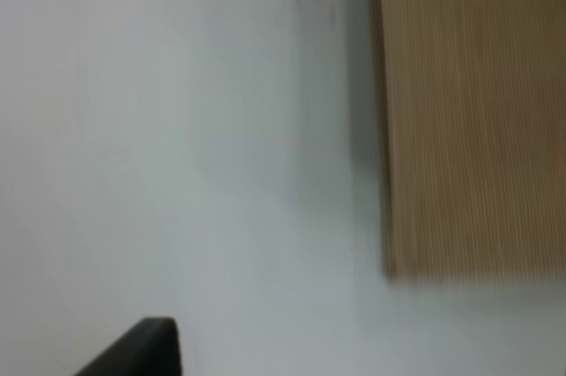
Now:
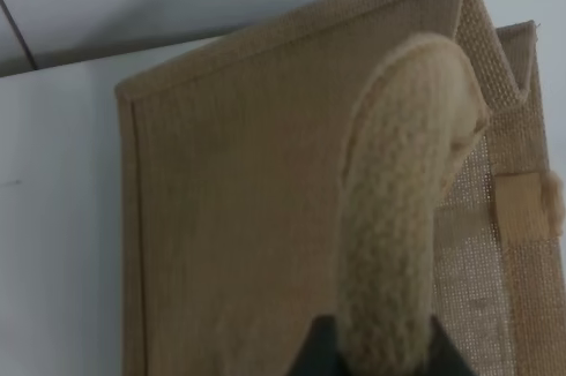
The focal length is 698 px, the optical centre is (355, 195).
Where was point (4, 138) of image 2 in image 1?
out of view
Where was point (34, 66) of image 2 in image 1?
out of view
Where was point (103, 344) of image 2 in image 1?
out of view
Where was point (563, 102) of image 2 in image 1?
out of view
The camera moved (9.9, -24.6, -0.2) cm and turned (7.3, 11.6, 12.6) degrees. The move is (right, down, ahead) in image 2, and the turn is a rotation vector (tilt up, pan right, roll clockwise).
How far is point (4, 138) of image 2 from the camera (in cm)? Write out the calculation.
Same point in image 1: out of view, so can't triangulate
Estimated depth: about 45.1 cm
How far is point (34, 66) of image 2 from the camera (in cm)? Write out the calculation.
Same point in image 1: out of view, so can't triangulate
Estimated depth: about 46.4 cm
